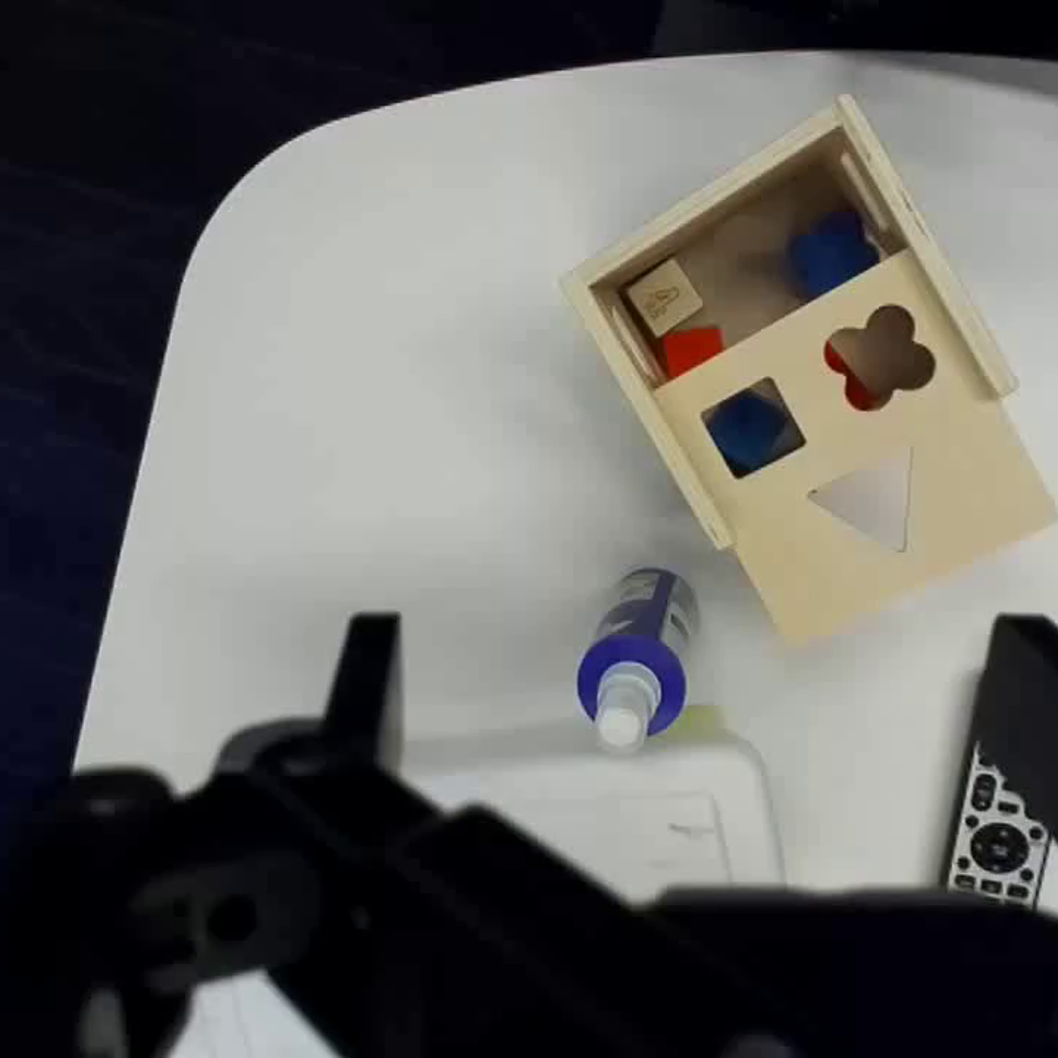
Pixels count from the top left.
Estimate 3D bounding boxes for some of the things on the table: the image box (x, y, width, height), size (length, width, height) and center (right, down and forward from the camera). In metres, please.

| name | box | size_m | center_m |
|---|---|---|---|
| blue glue bottle | [577, 567, 121, 185] | [0.048, 0.048, 0.174] | [0.060, 0.058, 0.556] |
| wooden shape sorter box | [563, 97, 494, 545] | [0.199, 0.140, 0.135] | [0.136, -0.072, 0.537] |

